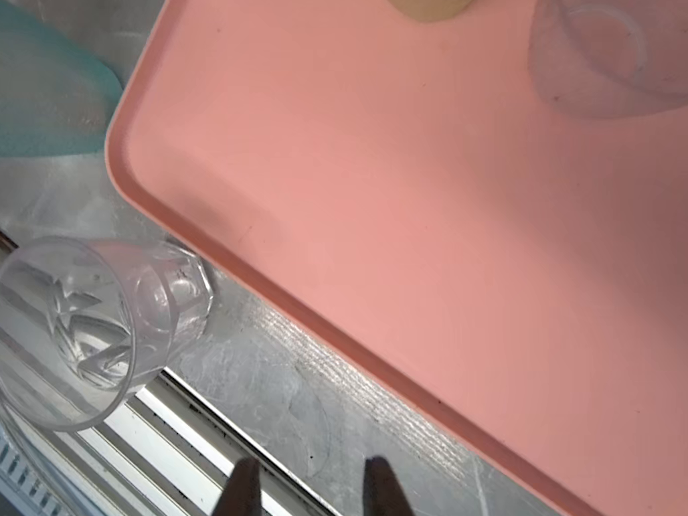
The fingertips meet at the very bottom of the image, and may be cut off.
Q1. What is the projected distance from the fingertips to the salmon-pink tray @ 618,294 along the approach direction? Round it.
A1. About 13 centimetres along the axis.

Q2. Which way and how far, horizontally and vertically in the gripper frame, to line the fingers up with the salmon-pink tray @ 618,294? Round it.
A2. The gripper should go 15 centimetres to the right and 4 centimetres down.

